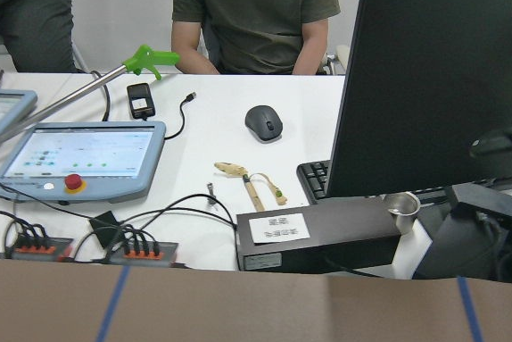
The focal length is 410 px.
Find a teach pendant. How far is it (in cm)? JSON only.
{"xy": [78, 158], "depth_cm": 79.6}
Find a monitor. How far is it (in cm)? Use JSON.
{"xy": [443, 87], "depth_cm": 43.1}
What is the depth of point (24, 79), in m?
1.09
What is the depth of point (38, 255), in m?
0.62
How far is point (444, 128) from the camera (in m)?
0.47
